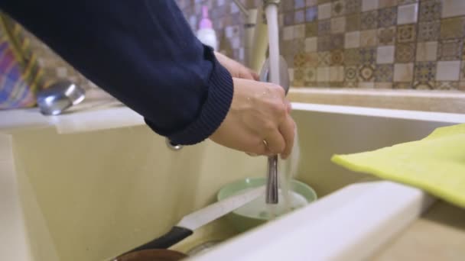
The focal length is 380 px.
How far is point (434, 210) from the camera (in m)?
0.312
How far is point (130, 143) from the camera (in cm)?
57.6
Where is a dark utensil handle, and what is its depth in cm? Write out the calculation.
Location: (166, 239)
Endpoints: (128, 252), (190, 230)
Size in the image = sqrt((190 - 128)**2 + (252 - 230)**2) = 66 px
Actual size ~ 9.2 cm
Distance = focal length * actual size / size in the image = 380 * 9.2 / 66 = 53.0 cm
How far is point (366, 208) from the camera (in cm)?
28.8
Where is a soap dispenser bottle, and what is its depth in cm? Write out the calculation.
Location: (206, 30)
Endpoints: (202, 7), (214, 49)
Size in the image = sqrt((214 - 202)**2 + (49 - 7)**2) = 44 px
Actual size ~ 10.3 cm
Distance = focal length * actual size / size in the image = 380 * 10.3 / 44 = 89.0 cm
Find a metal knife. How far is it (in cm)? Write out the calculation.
Location: (201, 220)
Endpoints: (128, 252), (264, 186)
Size in the image = sqrt((264 - 128)**2 + (252 - 186)**2) = 151 px
Actual size ~ 21.9 cm
Distance = focal length * actual size / size in the image = 380 * 21.9 / 151 = 55.1 cm
